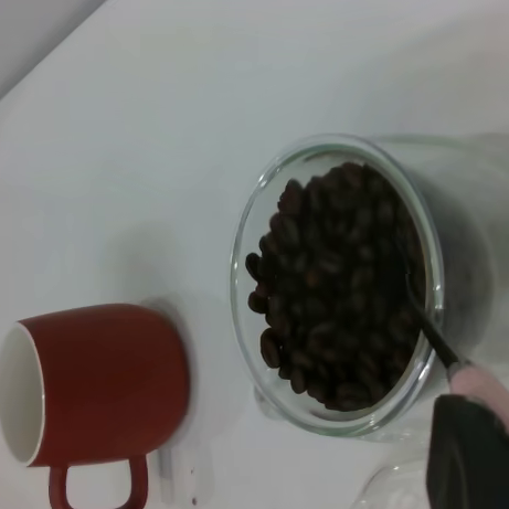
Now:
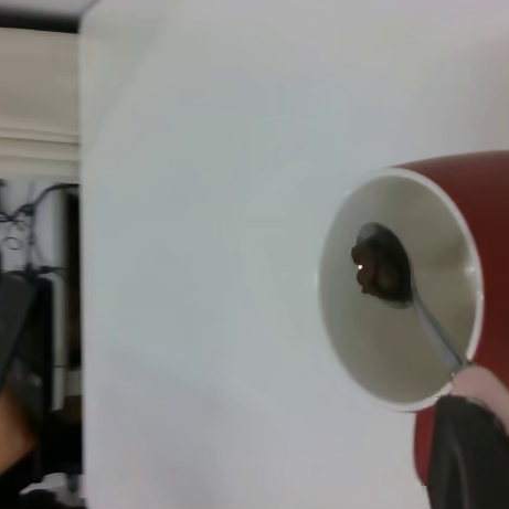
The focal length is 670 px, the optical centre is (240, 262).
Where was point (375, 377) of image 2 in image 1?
[20, 451]
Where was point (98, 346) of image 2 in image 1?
out of view
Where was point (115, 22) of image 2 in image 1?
out of view
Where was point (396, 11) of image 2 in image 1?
[83, 209]
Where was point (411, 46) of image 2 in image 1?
[90, 232]
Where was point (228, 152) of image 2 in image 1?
[7, 296]
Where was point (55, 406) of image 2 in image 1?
out of view
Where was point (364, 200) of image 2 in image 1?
[13, 342]
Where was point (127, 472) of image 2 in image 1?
out of view
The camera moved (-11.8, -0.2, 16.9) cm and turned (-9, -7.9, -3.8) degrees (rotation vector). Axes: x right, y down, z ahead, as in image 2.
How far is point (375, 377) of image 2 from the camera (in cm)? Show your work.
Match in image 1: (20, 451)
Lens distortion: small
Without the rotation = (20, 451) rotated by (9, 7.9, 3.8) degrees = (116, 326)
Disparity in x = 116 - 375 = -259 px
Pixels from centre = 116 - 240 = -124 px
Depth = (focal length × move right - pixels from centre × move ahead) / disparity = (670 × (-11.8) - (-124) × 16.9) / (-259) = (-7906 - (-2095.6)) / (-259) = -5810.4 / (-259) = 22.4 cm
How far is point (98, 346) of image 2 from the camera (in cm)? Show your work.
Match in image 1: out of view, so can't triangulate
Depth by eye ≈ 76.1 cm
